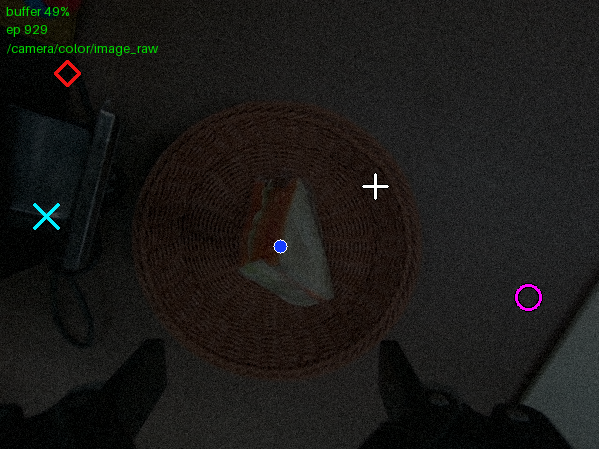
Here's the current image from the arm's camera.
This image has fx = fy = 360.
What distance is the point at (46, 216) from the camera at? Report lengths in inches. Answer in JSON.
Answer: {"value_in": 14.1}
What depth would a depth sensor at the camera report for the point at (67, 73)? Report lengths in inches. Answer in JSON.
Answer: {"value_in": 14.5}
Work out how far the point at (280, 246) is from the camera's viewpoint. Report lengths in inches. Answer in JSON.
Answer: {"value_in": 11.5}
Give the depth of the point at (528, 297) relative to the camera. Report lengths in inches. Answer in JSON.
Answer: {"value_in": 17.2}
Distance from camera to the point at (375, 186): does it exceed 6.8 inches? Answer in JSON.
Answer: {"value": true}
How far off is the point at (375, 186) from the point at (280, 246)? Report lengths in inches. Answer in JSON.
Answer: {"value_in": 5.3}
